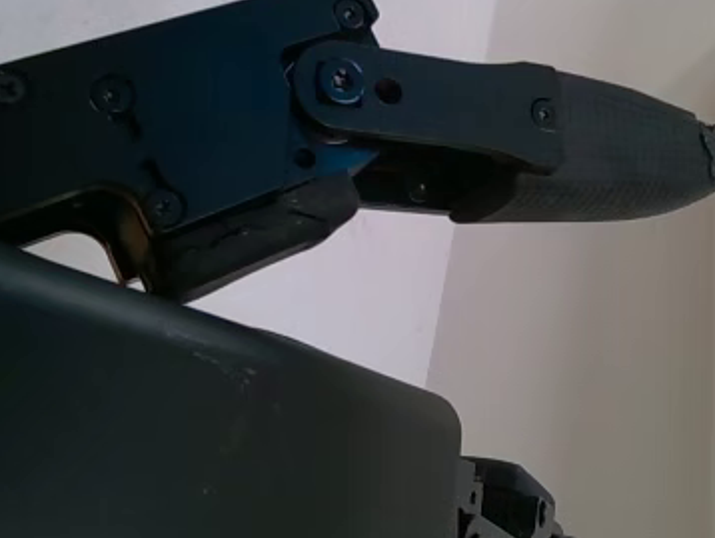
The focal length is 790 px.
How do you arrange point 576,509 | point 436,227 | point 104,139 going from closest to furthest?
1. point 104,139
2. point 436,227
3. point 576,509

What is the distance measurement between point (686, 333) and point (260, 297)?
21.20 inches

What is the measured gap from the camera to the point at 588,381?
786 millimetres

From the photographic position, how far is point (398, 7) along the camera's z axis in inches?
21.02

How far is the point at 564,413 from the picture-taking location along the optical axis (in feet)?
2.561

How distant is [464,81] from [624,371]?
741mm

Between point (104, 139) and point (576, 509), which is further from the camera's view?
point (576, 509)

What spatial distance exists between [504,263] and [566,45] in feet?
0.971

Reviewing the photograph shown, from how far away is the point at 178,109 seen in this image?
8.3 centimetres

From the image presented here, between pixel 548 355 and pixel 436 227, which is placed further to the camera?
pixel 548 355

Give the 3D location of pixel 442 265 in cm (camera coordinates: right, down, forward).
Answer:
(7.4, -0.4, 68.6)

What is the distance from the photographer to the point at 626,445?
75.5 centimetres

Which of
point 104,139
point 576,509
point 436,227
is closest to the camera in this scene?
point 104,139

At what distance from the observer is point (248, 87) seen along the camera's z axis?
87mm

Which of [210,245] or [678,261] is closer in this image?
[210,245]

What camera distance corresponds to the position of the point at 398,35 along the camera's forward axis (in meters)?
0.537

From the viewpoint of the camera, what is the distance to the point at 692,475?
729 mm

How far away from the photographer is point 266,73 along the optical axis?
0.288ft

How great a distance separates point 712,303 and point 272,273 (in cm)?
55.2

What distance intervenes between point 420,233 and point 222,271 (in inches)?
21.42

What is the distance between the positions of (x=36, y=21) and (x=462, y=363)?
2.092ft

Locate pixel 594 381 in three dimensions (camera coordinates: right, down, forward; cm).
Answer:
(23.7, 11.1, 78.4)

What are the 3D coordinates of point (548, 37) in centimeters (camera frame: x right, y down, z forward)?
(23.5, -28.6, 94.1)
